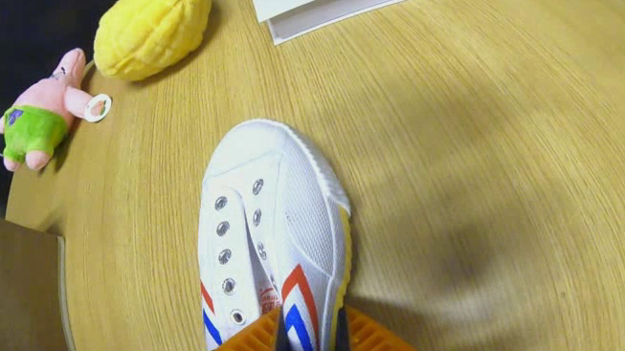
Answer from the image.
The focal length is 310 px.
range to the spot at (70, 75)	0.422 m.
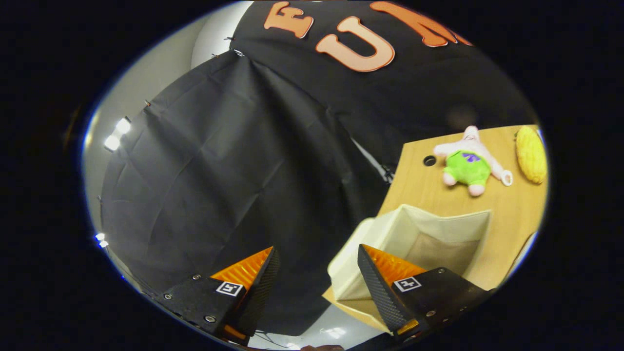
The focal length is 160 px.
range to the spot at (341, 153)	0.896 m.
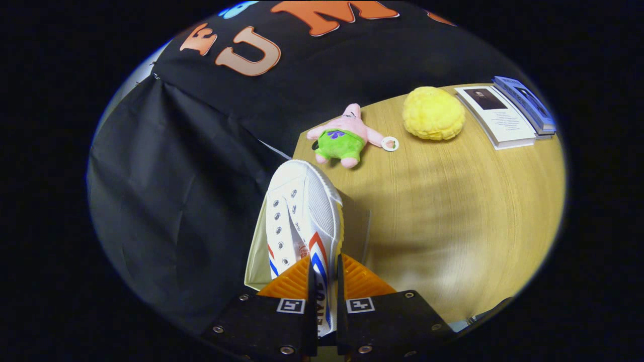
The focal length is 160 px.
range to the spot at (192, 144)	0.664 m.
